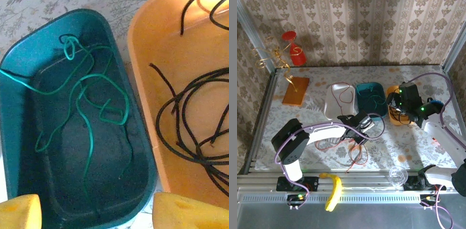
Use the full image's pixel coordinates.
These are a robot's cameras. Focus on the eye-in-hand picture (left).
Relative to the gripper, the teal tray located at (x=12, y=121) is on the left.
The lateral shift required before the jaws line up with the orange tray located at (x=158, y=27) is 7.4 cm to the right.
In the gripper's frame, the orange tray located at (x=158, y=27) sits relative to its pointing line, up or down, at 2.9 cm up.
